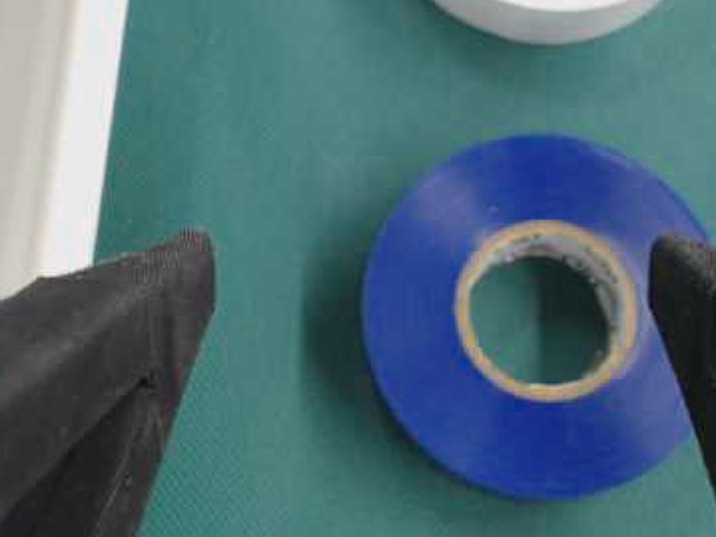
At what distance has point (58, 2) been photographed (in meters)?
0.284

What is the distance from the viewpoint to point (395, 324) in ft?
0.833

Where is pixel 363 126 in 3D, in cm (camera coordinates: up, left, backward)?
(3.2, -0.1, -28.4)

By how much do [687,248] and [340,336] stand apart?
0.129m

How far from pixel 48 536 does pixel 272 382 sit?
0.448 feet

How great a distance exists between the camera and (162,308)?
0.144 metres

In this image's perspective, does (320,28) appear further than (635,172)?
Yes

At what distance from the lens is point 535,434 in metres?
0.249

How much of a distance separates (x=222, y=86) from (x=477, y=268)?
0.240 feet

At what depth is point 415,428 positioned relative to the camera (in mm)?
249

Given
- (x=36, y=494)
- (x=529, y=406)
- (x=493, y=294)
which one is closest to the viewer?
(x=36, y=494)

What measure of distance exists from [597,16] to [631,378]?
81 mm

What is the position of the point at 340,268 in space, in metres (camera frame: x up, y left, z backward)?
(0.000, 0.004, -0.276)

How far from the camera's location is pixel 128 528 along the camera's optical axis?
140mm

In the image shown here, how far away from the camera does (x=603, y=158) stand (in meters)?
0.264

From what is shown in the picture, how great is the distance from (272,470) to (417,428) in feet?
0.114

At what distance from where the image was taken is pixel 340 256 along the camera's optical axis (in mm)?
276

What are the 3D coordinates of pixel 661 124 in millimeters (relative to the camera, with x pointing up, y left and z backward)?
(33, -69, -286)

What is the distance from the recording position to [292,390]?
0.269 metres

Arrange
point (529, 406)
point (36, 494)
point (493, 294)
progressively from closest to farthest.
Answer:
point (36, 494) < point (529, 406) < point (493, 294)

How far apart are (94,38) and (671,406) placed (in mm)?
133

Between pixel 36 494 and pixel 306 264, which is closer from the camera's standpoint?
pixel 36 494
